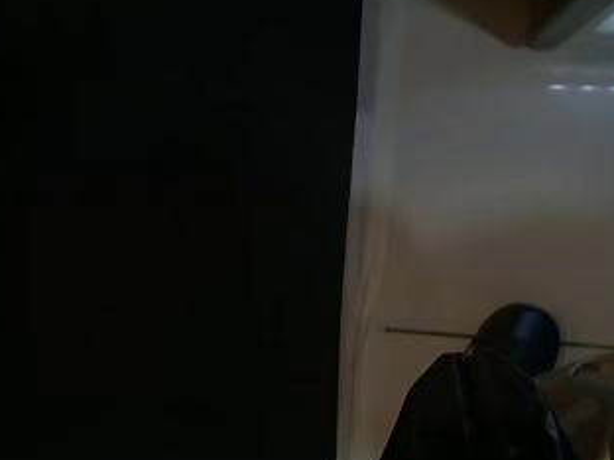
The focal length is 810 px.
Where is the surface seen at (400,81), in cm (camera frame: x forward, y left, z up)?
(63.7, -7.4, 11.6)

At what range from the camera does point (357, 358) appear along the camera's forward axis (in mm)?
666

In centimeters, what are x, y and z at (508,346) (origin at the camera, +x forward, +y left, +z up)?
(62.6, -16.1, -9.4)

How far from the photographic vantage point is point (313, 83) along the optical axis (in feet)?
2.120

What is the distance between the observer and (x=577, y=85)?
0.615 m

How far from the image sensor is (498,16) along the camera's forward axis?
62.0 centimetres

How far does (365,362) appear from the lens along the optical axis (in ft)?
2.180

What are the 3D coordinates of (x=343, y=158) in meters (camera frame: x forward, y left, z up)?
(0.649, -0.030, 0.056)

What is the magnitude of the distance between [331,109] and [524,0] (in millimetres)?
171

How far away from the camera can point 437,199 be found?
25.27 inches

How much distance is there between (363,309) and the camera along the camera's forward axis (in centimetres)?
65.9

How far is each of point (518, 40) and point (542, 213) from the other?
0.446 ft

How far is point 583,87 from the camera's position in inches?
24.19

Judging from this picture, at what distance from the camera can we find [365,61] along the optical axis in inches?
25.19
